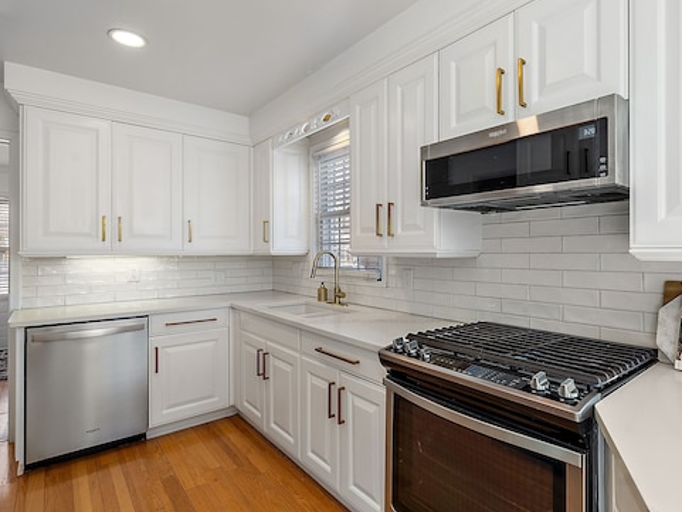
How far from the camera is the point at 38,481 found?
256 cm

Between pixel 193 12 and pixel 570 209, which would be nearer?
pixel 570 209

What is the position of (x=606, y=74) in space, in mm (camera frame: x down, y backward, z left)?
(-575, -1202, -841)

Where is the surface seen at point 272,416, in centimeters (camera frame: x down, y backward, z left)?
(104, -271, 43)

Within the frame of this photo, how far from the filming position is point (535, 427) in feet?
3.48

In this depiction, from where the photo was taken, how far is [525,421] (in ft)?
3.55

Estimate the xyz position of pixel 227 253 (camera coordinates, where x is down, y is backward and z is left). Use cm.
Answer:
(-2, -363, 95)

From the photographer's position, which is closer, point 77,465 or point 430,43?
point 430,43

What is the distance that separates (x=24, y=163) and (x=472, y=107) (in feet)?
9.25

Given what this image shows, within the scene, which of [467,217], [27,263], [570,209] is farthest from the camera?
[27,263]

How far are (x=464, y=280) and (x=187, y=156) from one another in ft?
8.12

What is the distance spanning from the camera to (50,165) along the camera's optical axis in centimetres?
292

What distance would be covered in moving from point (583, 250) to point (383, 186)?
3.31 feet

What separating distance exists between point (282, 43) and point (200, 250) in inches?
71.3

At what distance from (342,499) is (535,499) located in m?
1.28

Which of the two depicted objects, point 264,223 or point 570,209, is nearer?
point 570,209

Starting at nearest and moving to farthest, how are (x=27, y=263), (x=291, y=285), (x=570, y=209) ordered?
(x=570, y=209) → (x=27, y=263) → (x=291, y=285)

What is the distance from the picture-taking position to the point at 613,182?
1.12 m

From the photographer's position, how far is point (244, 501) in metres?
2.23

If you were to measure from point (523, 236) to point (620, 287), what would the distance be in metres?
0.47

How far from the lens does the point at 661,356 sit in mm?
1309

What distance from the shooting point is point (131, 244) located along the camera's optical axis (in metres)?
3.20

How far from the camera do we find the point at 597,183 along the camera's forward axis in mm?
1137
